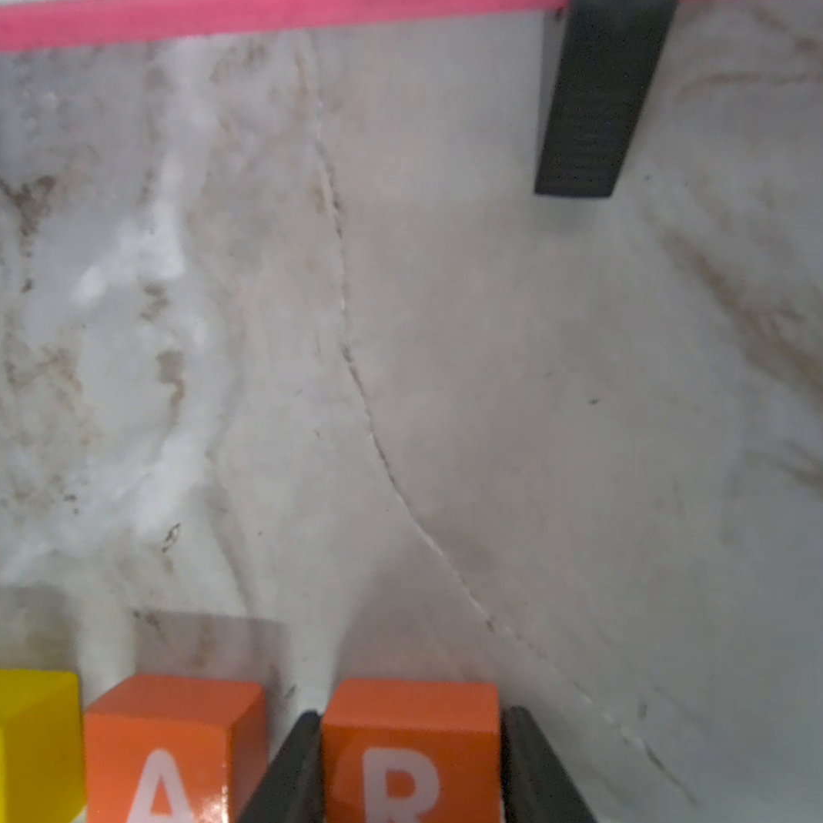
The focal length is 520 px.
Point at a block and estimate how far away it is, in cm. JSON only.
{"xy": [413, 740], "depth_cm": 8.2}
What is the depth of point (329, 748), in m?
0.083
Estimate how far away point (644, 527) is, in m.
0.092
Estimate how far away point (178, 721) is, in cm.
9.1
